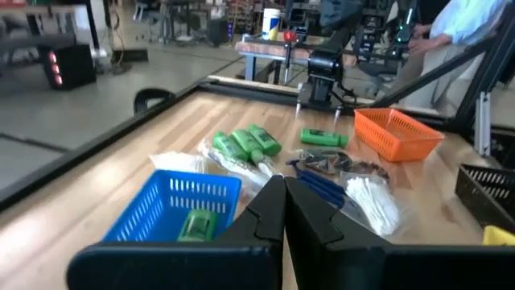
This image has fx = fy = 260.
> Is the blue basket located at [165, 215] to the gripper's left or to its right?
left
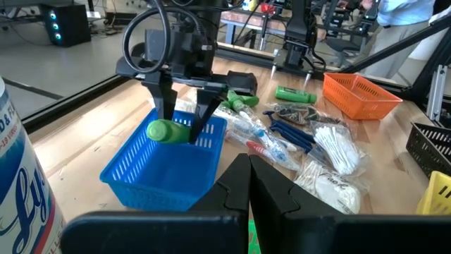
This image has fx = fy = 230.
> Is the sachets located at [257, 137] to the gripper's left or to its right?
right
